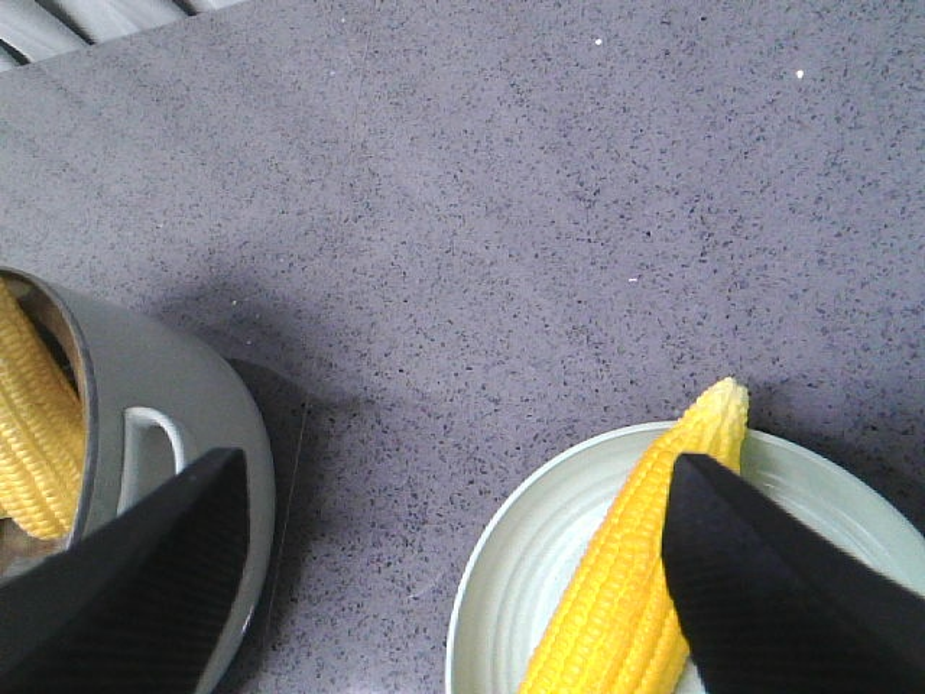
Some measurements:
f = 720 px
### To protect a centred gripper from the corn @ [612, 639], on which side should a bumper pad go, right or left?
right

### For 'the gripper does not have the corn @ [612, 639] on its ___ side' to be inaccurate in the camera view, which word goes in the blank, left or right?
right

